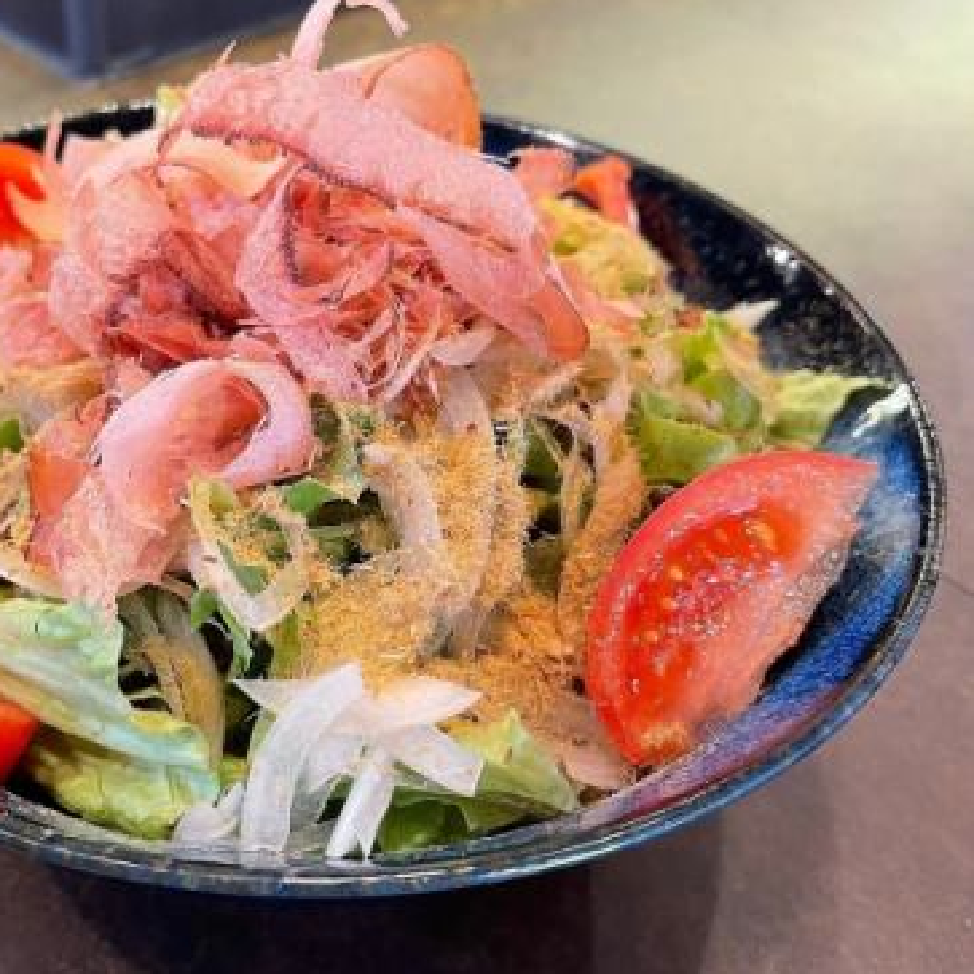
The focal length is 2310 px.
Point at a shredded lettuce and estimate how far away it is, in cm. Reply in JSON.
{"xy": [76, 680], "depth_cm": 36.7}
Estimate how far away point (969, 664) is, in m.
0.478
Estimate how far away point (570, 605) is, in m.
0.389
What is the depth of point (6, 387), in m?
0.415
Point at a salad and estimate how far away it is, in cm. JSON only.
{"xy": [304, 470], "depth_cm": 38.3}
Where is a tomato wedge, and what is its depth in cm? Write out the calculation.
Location: (717, 594)
Edge pixels: (607, 728), (830, 454)
Span in pixels = sqrt((830 - 607)^2 + (728 - 454)^2) = 353 px
True span ≈ 5.8 cm
Depth = focal length * true span / span in pixels = 2310 * 5.8 / 353 = 38.0 cm
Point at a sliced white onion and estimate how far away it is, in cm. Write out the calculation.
Location: (291, 755)
Edge pixels: (245, 849), (344, 664)
Span in pixels = sqrt((344 - 245)^2 + (849 - 664)^2) = 210 px
True span ≈ 3.3 cm
Depth = focal length * true span / span in pixels = 2310 * 3.3 / 210 = 36.3 cm
